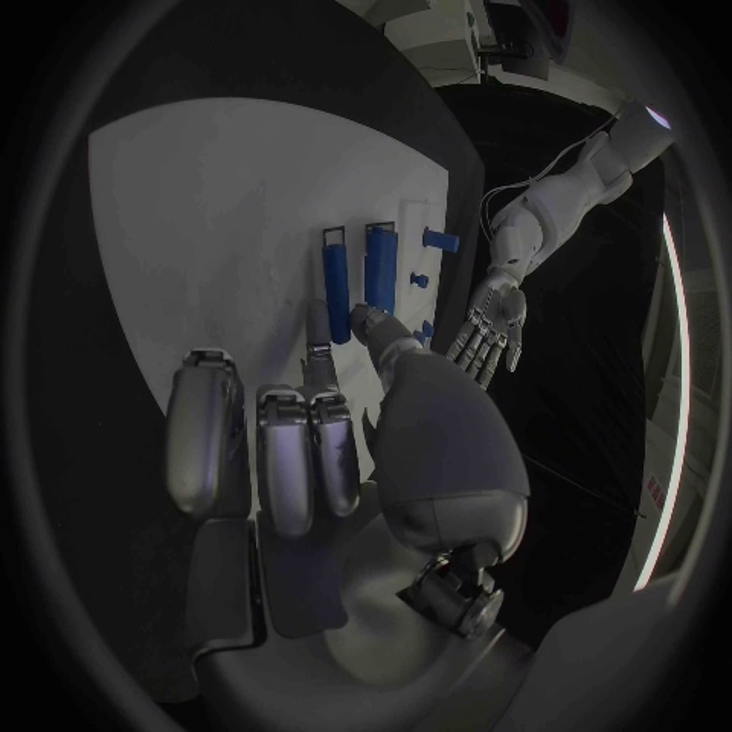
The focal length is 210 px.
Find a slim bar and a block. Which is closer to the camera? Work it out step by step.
Slim bar: at (334, 281), depth ≈ 12.8 cm
Block: at (377, 267), depth ≈ 15.1 cm
Comparison: 12.8 < 15.1
Closer: slim bar
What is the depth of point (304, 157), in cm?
10.2
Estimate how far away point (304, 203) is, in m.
0.114
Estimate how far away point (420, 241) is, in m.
0.237
